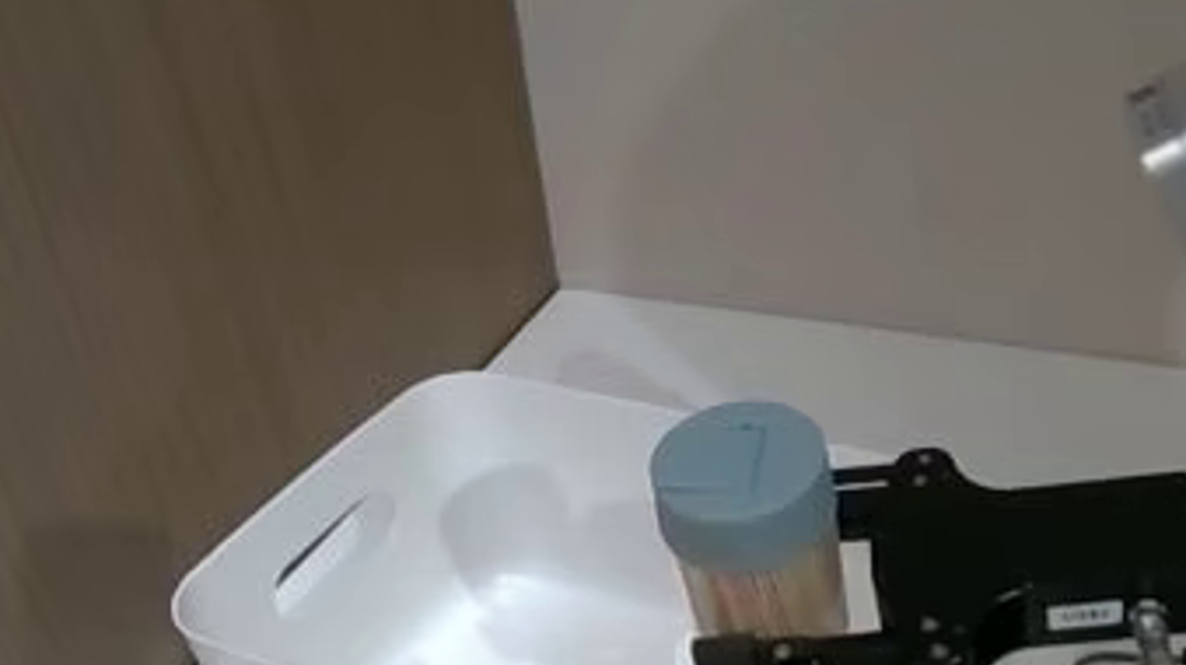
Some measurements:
Can I get the width of the blue-grey lid in cm? No need to be exact. Leave out the unit.
=> 5
